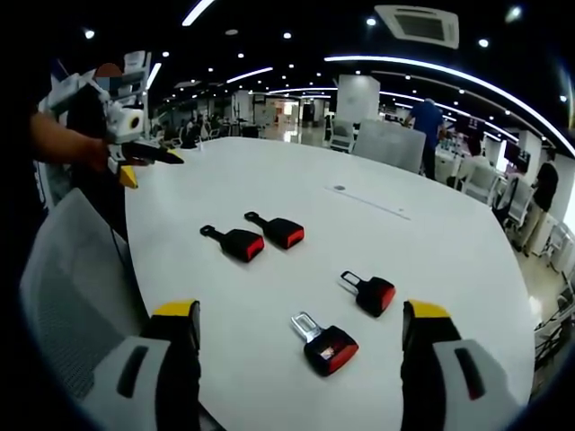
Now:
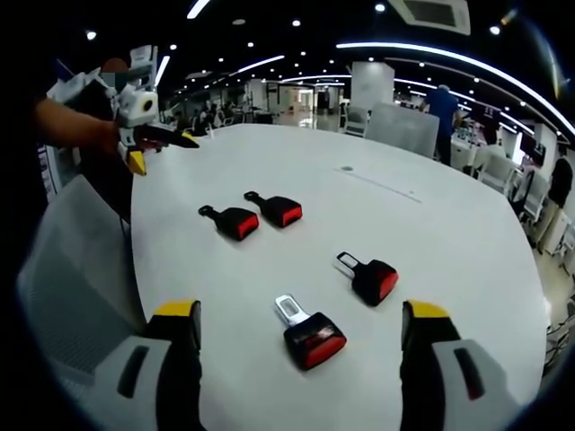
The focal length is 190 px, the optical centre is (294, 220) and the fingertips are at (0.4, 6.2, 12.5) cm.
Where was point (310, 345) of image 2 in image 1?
[329, 354]
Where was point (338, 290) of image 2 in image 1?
[343, 305]
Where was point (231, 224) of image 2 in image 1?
[237, 245]
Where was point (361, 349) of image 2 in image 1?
[369, 355]
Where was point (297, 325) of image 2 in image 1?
[315, 338]
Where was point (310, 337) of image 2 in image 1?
[328, 347]
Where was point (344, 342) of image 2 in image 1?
[356, 349]
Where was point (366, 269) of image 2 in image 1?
[367, 286]
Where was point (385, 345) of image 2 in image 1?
[387, 350]
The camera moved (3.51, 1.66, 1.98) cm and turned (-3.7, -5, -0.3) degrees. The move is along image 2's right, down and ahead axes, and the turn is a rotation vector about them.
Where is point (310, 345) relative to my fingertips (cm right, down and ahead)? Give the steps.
Same point in image 1: (329, 354)
Lens distortion: too large to triangulate
Depth by eye: about 14.1 cm
Right of the camera: about 1.4 cm
Down from the camera: about 11.0 cm
From the fingertips = (right, down, depth) - fingertips = (1.4, 11.0, 14.1) - (0.4, 6.2, 12.5) = (1.0, 4.8, 1.6) cm
Is that point where the fingertips would close? no
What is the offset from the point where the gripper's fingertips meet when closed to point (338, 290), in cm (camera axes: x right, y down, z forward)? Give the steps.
Same point in image 1: (343, 305)
Lens distortion: too large to triangulate
Depth by eye: about 22.1 cm
Right of the camera: about 5.4 cm
Down from the camera: about 8.7 cm
From the fingertips = (right, down, depth) - fingertips = (5.4, 8.7, 22.1) - (0.4, 6.2, 12.5) = (5.0, 2.5, 9.6) cm
Is that point where the fingertips would close? no
